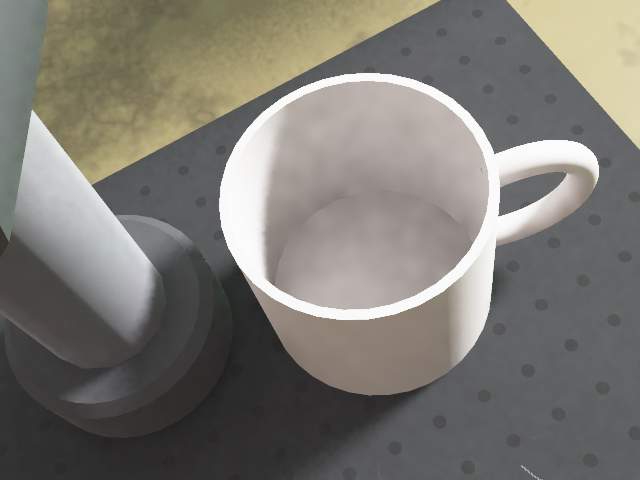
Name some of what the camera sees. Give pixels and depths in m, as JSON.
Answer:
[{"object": "mug", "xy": [381, 225], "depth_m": 0.325}]

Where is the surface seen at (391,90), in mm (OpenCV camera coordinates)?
(23, -47, 270)

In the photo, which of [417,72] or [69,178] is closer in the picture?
[69,178]

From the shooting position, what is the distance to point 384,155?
0.307 meters

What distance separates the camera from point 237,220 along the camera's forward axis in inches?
10.46

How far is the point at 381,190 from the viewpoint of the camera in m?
0.331

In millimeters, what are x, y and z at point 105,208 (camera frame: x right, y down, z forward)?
(-62, -9, 245)

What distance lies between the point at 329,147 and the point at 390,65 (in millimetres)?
80

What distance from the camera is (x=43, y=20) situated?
19.9cm

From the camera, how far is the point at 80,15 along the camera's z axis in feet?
1.320

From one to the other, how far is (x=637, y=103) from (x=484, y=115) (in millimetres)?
60

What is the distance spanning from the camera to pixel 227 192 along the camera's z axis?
0.258 meters

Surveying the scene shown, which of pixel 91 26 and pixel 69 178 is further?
pixel 91 26

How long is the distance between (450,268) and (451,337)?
46 millimetres

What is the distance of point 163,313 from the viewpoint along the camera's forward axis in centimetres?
28.8

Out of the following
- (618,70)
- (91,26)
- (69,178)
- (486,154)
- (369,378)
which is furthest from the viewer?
(91,26)

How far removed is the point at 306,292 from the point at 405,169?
2.29 inches

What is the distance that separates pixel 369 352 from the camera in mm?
259
